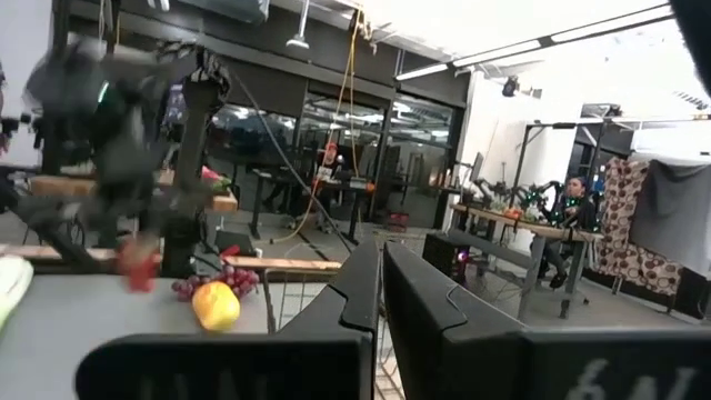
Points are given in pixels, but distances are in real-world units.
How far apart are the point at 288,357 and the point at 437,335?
0.03m

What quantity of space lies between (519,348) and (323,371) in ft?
0.07

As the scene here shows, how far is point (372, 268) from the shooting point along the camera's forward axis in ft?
0.28

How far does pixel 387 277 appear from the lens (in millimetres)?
92

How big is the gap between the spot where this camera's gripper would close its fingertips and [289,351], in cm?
7.7

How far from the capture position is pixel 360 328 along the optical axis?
59 mm

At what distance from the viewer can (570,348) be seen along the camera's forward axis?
0.04 metres

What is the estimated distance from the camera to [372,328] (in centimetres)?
6.0

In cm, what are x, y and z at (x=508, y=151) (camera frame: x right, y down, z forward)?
(197.1, -59.2, 459.8)

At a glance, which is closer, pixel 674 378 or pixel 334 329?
pixel 674 378

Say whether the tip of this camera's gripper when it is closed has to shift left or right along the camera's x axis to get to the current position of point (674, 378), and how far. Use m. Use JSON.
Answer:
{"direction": "right", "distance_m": 0.022}

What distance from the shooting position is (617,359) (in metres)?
0.04

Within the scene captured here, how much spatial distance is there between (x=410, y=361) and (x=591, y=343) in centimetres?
4.7

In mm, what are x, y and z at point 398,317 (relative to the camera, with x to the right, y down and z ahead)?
(10, 28, 84)

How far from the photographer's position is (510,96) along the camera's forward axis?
455.3cm

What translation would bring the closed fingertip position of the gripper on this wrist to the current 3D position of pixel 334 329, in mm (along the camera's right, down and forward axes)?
(-14, 3, -51)

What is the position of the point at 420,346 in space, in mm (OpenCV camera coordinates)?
(13, 28, 69)

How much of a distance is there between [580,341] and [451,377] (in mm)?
25

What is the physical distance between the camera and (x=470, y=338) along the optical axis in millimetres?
53

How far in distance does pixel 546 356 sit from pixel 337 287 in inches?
1.80

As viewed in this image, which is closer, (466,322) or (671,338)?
(671,338)

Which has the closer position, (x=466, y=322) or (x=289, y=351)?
(x=289, y=351)

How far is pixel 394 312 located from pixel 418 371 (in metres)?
0.02

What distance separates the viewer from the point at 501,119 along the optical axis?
4.59m
